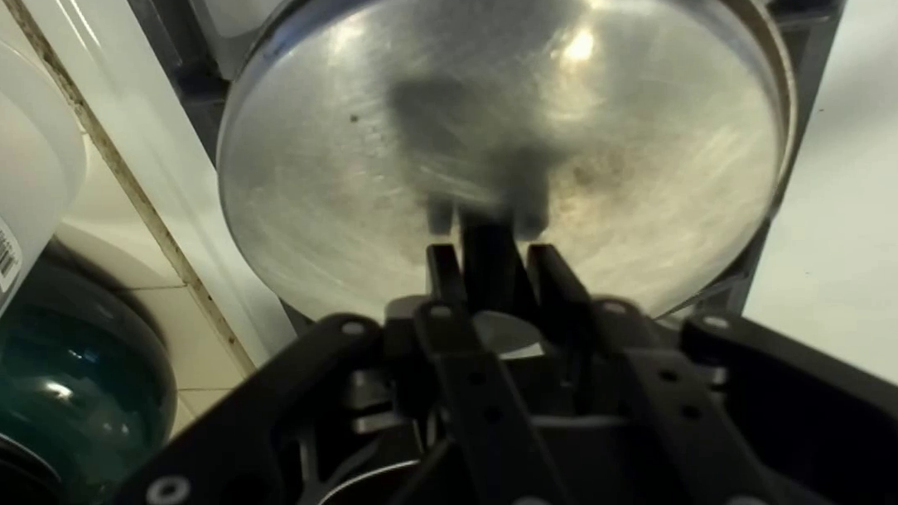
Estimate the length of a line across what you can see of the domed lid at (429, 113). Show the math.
True size ≈ 13.8 cm
Opposite edges: (224, 116), (796, 109)
Size in pixels = sqrt((796 - 224)^2 + (116 - 109)^2) = 572 px
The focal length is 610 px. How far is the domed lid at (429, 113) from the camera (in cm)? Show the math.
Depth = focal length * true size / size in pixels = 610 * 13.8 / 572 = 14.7 cm
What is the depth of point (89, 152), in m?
0.292
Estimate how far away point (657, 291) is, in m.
0.185
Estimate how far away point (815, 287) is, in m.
0.329
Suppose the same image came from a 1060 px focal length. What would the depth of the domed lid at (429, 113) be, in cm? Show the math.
Depth = focal length * true size / size in pixels = 1060 * 13.8 / 572 = 25.6 cm
